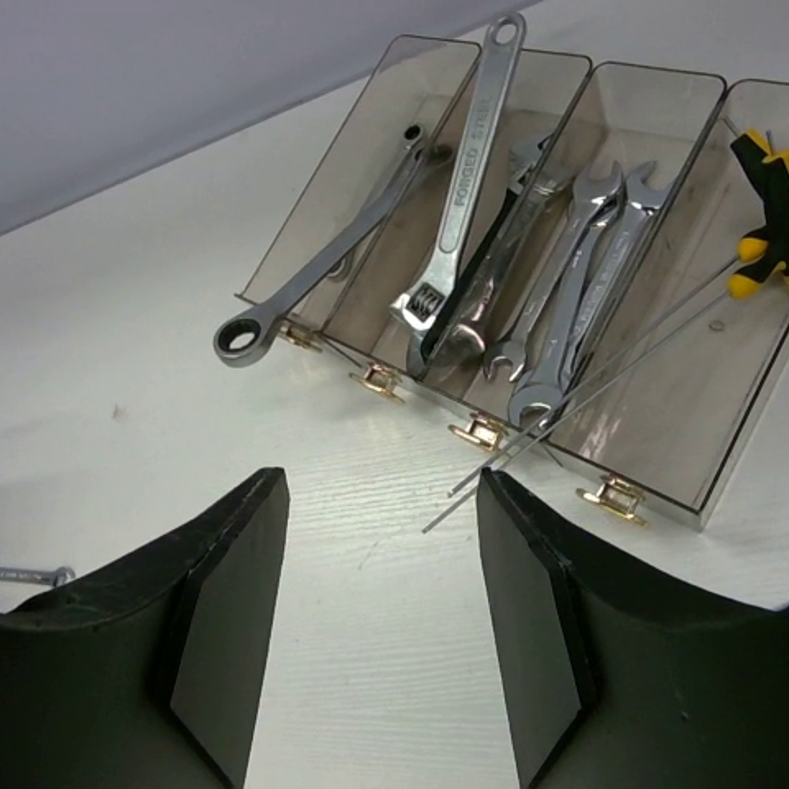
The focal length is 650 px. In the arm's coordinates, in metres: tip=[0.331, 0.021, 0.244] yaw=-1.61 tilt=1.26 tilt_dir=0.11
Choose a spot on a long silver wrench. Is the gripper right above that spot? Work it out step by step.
Long silver wrench: pixel (419, 303)
Going straight down, the gripper lands at: (572, 575)
Offset right in the picture: about -0.076 m
Offset up in the picture: about 0.173 m
Picture right, in the arm's axes = (cos(yaw), sin(yaw)) = (cos(-1.61), sin(-1.61)) = (-0.039, -0.999)
Picture up, in the arm's axes = (-sin(yaw), cos(yaw)) = (0.999, -0.039)
Move = offset right * picture right + offset up * picture up = -0.076 * (-0.039, -0.999) + 0.173 * (0.999, -0.039) = (0.176, 0.069) m
New position = tip + move = (0.331, 0.021) + (0.176, 0.069) = (0.507, 0.090) m
Distance to move = sqrt(0.176^2 + 0.069^2) = 0.189 m
Lined up (within 0.02 m)? 0.189 >= 0.02, so no
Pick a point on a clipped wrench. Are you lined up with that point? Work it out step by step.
Clipped wrench: pixel (258, 327)
Going straight down, the gripper lands at: (572, 575)
Offset right in the picture: about -0.163 m
Offset up in the picture: about 0.150 m
Picture right, in the arm's axes = (cos(yaw), sin(yaw)) = (cos(-1.61), sin(-1.61)) = (-0.039, -0.999)
Picture up, in the arm's axes = (-sin(yaw), cos(yaw)) = (0.999, -0.039)
Move = offset right * picture right + offset up * picture up = -0.163 * (-0.039, -0.999) + 0.150 * (0.999, -0.039) = (0.156, 0.157) m
New position = tip + move = (0.331, 0.021) + (0.156, 0.157) = (0.487, 0.178) m
Distance to move = sqrt(0.156^2 + 0.157^2) = 0.221 m
Lined up (within 0.02 m)? 0.221 >= 0.02, so no
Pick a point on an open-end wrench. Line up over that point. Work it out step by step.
Open-end wrench: pixel (590, 196)
Going straight down, the gripper lands at: (572, 575)
Offset right in the picture: about 0.037 m
Offset up in the picture: about 0.235 m
Picture right, in the arm's axes = (cos(yaw), sin(yaw)) = (cos(-1.61), sin(-1.61)) = (-0.039, -0.999)
Picture up, in the arm's axes = (-sin(yaw), cos(yaw)) = (0.999, -0.039)
Move = offset right * picture right + offset up * picture up = 0.037 * (-0.039, -0.999) + 0.235 * (0.999, -0.039) = (0.233, -0.046) m
New position = tip + move = (0.331, 0.021) + (0.233, -0.046) = (0.564, -0.025) m
Distance to move = sqrt(0.233^2 + (-0.046)^2) = 0.237 m
Lined up before the move (within 0.02 m)? 0.237 >= 0.02, so no
